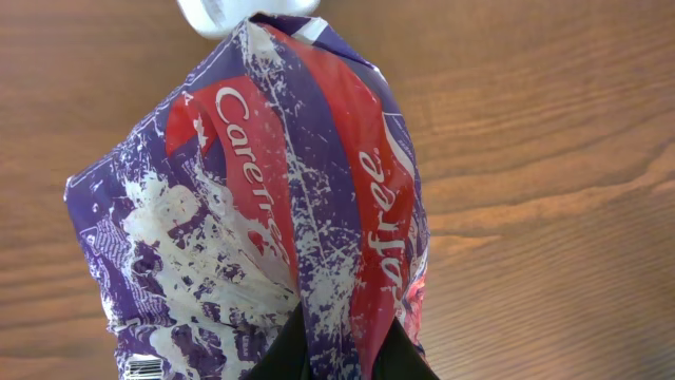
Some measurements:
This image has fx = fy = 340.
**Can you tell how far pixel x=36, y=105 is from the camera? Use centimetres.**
Depth: 21 centimetres.

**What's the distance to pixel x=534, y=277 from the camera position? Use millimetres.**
246 millimetres, roughly.

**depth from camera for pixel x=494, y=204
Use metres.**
The camera is 0.25 metres from pixel x=494, y=204.

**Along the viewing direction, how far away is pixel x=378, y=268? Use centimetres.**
It's 7 centimetres away.

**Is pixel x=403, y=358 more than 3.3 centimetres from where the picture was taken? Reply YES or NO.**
YES.

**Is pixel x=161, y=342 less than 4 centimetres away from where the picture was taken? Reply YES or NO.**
NO.

